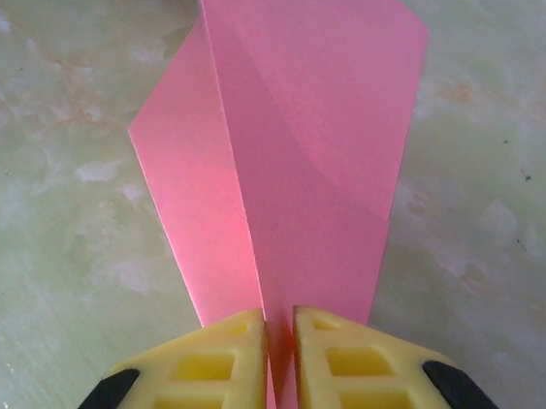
camera range to the paper @ (269, 133) (inches): 5.6
the paper @ (269, 133) alignment move from the gripper axis (inches; positive means right and up): (-0.1, 1.1)
